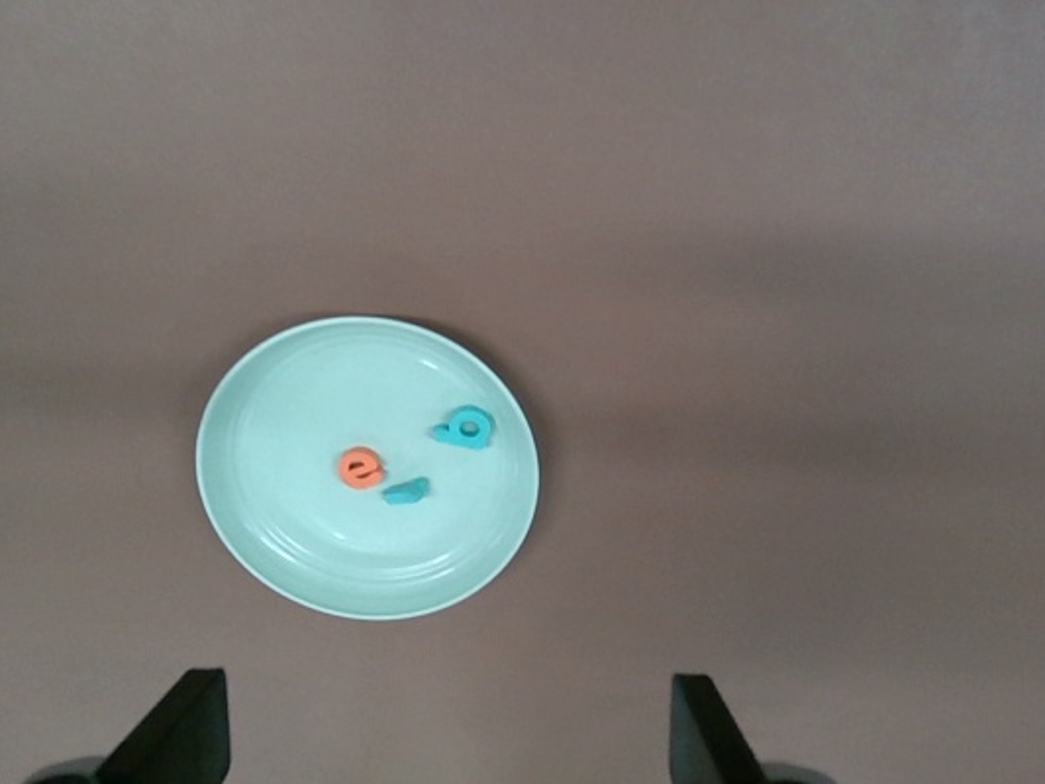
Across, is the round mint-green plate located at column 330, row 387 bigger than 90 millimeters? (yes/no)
yes
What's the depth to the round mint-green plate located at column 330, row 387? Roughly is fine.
about 0.44 meters
